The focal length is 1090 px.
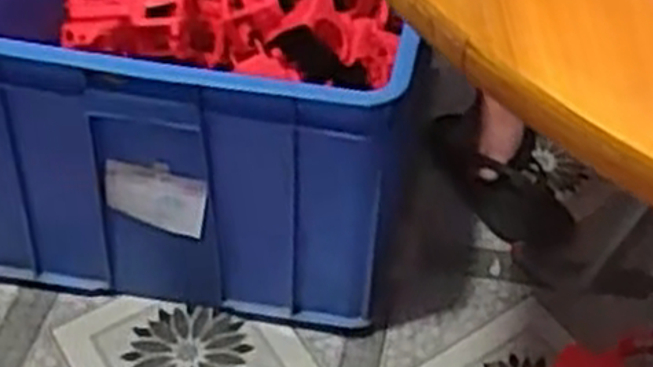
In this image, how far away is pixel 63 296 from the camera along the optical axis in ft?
4.142

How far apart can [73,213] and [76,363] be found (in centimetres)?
15.7

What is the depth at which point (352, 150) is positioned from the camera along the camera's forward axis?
1.046 metres

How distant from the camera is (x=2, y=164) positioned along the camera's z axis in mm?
1172

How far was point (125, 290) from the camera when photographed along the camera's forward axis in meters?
1.252

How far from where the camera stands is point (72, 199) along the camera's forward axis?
3.853 feet

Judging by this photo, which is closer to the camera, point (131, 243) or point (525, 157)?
point (131, 243)

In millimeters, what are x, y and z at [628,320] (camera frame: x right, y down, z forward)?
(353, 162, 1257)

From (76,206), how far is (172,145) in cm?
16.0

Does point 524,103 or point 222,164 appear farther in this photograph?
point 222,164

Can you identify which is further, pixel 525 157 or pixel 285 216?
pixel 525 157

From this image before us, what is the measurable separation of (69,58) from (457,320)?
510 millimetres

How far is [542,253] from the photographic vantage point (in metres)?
1.302

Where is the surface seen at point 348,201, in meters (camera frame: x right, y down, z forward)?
(0.023, 0.018, 1.106)

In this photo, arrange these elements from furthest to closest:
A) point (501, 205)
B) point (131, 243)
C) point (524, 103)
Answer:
point (501, 205)
point (131, 243)
point (524, 103)

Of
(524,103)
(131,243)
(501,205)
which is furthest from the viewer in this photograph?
(501,205)

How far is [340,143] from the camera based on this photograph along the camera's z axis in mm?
1042

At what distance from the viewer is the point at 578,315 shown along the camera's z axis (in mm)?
1277

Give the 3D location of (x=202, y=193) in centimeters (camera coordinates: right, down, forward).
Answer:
(-12.3, 0.9, 112.8)

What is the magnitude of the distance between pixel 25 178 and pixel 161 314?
21.5 cm

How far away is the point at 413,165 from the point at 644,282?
371 mm

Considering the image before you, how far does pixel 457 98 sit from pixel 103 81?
22.75 inches

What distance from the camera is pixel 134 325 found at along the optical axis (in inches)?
48.88
